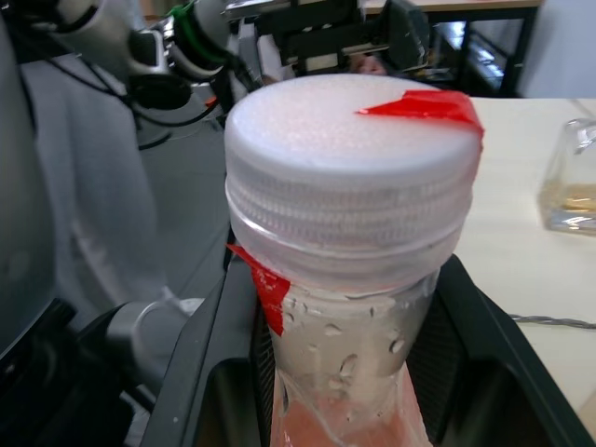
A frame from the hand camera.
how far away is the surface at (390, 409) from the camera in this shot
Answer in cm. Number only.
8.2
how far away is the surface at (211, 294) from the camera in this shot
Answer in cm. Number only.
6.7
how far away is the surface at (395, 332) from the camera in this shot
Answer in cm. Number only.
6.3
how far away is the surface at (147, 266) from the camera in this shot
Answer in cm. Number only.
94.5
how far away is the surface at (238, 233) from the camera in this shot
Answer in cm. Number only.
6.1
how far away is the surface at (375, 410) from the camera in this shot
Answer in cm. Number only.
7.8
